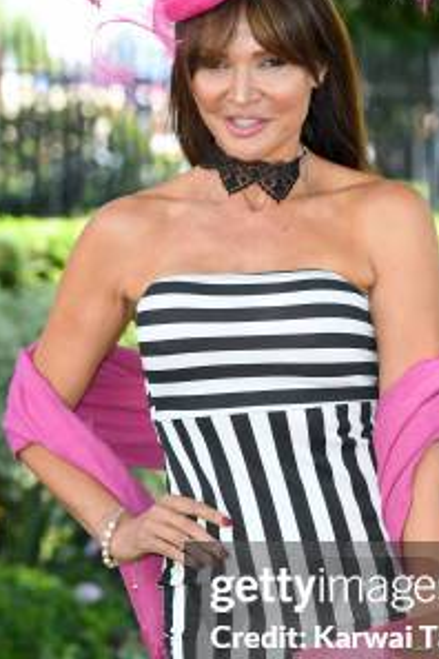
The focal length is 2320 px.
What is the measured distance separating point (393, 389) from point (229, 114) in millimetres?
502

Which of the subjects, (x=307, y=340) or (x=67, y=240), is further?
(x=67, y=240)

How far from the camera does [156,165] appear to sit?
48.5ft

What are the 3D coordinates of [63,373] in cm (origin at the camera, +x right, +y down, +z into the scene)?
(-25, 7, 379)

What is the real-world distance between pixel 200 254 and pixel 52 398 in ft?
1.18

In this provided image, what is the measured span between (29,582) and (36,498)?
3.50 feet

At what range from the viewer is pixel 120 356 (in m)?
3.93

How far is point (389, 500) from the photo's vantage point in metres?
3.50

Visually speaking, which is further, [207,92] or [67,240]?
[67,240]

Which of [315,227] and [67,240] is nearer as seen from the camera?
[315,227]

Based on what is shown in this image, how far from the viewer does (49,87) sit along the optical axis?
49.0 ft

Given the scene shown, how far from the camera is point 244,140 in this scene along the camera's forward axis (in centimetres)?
362

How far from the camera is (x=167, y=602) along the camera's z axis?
3.65 metres

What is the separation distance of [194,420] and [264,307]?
0.69 ft

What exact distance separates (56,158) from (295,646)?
38.0 ft

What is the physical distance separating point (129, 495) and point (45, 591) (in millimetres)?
4149

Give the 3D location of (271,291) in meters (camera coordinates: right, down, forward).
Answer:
(0.08, -0.06, 3.53)

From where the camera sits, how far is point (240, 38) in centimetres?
357

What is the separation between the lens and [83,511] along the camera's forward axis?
3.78 meters

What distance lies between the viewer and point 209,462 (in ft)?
11.7

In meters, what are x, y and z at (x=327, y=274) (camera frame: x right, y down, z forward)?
(0.16, -0.08, 3.55)
